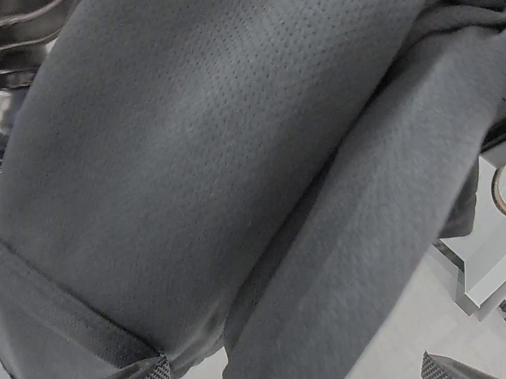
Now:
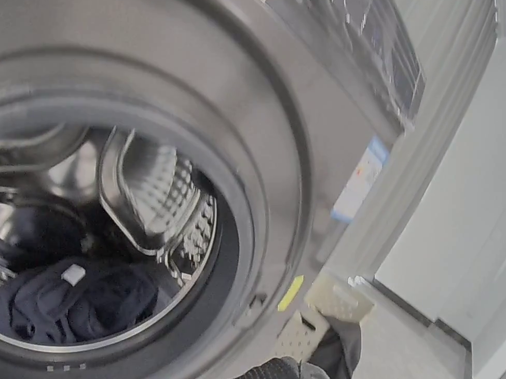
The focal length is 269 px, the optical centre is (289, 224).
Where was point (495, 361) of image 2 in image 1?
[486, 281]
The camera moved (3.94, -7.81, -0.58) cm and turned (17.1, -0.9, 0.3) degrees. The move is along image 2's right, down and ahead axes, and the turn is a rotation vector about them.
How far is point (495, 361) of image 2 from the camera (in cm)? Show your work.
In image 1: (486, 281)
Lens distortion: too large to triangulate
Depth ≈ 127.4 cm
